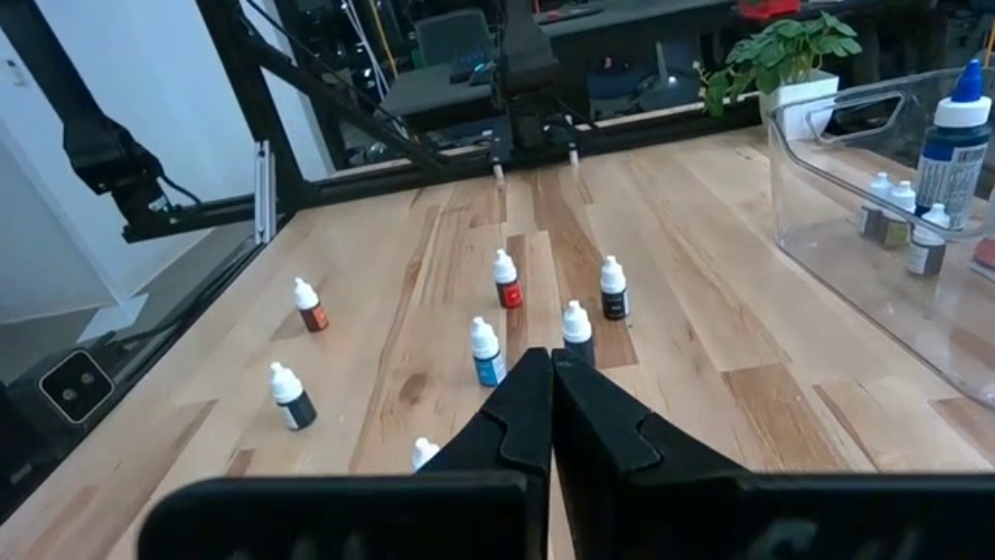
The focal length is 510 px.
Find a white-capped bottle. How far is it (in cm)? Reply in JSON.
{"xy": [613, 277], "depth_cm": 36.1}
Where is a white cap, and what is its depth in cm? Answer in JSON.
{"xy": [576, 316], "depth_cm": 32.0}
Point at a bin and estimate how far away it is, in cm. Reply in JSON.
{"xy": [935, 311], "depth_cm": 31.2}
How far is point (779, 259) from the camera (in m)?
0.403
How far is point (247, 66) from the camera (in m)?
0.650
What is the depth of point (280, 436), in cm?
33.6
